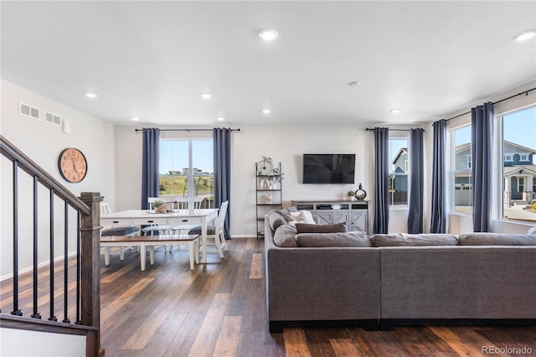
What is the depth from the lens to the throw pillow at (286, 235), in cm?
251.4
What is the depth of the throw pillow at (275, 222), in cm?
325.3
